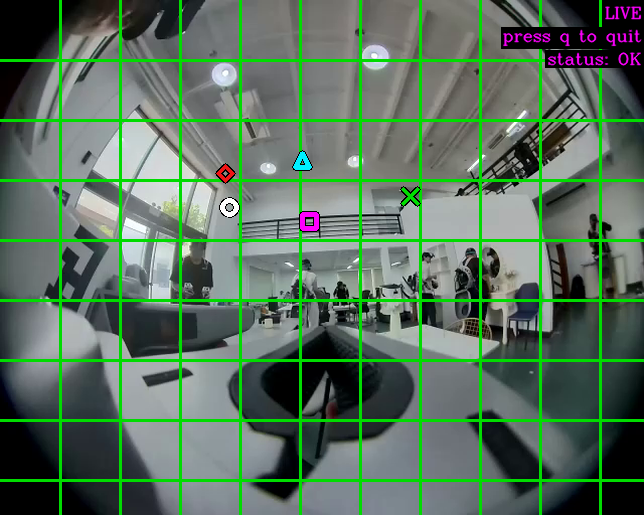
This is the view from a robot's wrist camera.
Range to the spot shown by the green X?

6.46 m

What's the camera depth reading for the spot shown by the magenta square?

5.57 m

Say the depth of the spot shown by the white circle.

4.99 m

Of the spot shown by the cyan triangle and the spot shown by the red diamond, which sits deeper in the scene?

The spot shown by the cyan triangle

